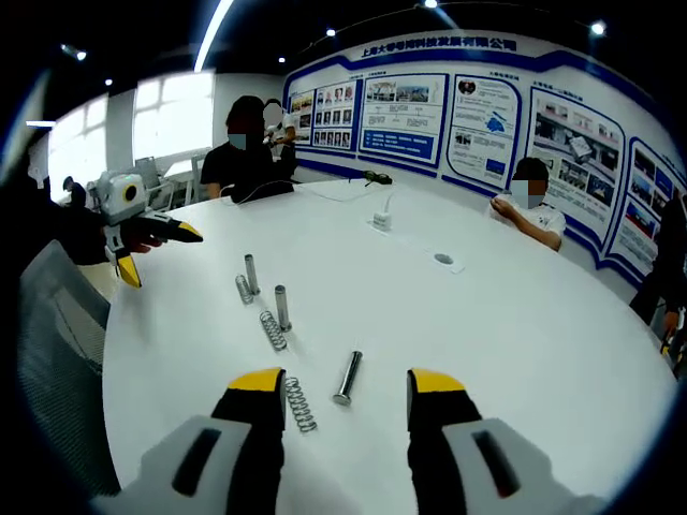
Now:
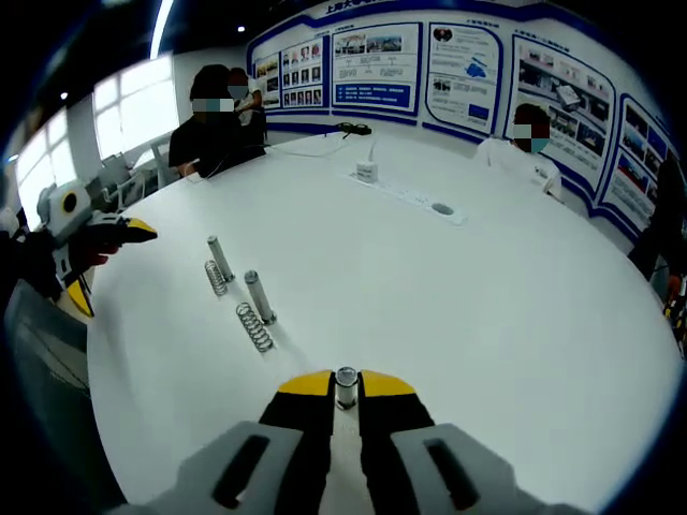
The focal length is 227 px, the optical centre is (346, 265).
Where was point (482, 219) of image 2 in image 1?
[479, 269]
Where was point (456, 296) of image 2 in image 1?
[443, 330]
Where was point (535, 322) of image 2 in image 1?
[513, 357]
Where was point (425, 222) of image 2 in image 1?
[427, 269]
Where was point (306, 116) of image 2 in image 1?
[334, 157]
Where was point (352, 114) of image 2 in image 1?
[377, 160]
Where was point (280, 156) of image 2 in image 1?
[307, 195]
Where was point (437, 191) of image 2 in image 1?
[442, 243]
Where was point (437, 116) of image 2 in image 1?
[456, 169]
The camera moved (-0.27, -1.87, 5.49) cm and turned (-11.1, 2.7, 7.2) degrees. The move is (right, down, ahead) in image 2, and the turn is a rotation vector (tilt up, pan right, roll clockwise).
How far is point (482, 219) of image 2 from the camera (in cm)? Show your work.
Match in image 1: (479, 269)
Lens distortion: too large to triangulate
Depth by eye ≈ 35.3 cm
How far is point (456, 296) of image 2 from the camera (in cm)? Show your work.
Match in image 1: (443, 330)
Lens distortion: too large to triangulate
Depth by eye ≈ 22.2 cm
